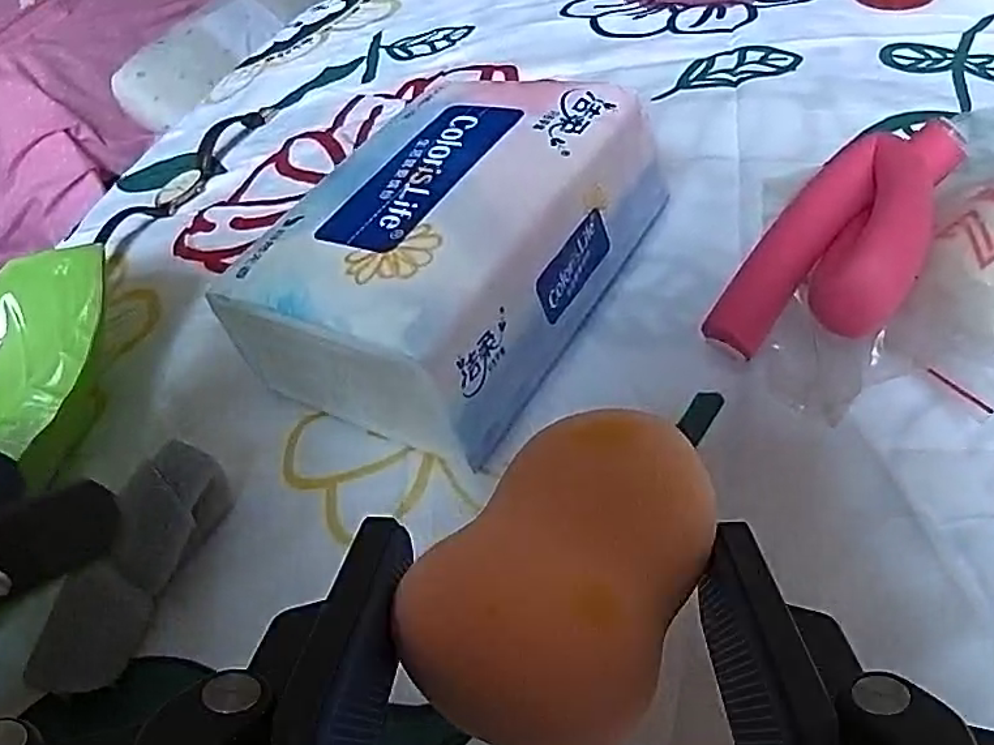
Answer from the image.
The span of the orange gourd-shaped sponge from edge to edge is 3.2 centimetres.
